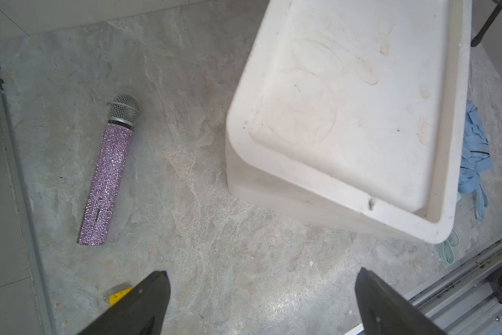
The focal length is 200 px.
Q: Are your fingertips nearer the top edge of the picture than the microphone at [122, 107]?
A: No.
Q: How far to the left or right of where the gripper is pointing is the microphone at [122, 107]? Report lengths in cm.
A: Just about 23.3 cm to the left.
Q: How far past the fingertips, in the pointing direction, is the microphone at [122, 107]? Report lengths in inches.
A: Roughly 10.8 in ahead of the tips.
